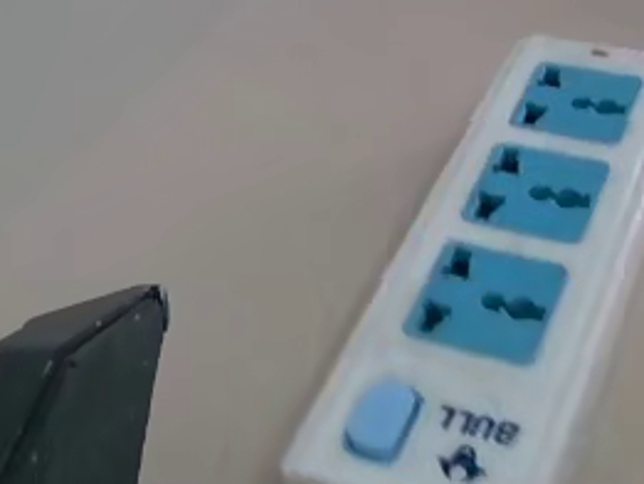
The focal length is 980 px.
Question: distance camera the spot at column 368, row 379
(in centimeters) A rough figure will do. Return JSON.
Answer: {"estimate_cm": 21}

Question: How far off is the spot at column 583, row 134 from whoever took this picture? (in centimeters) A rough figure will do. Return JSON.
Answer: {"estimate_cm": 25}

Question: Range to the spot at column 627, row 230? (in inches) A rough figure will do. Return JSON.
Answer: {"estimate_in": 9}

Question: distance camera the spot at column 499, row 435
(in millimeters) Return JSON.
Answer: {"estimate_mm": 196}

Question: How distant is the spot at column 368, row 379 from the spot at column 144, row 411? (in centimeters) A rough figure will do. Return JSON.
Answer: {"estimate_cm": 12}

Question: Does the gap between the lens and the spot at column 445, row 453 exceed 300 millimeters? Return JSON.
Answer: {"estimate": false}

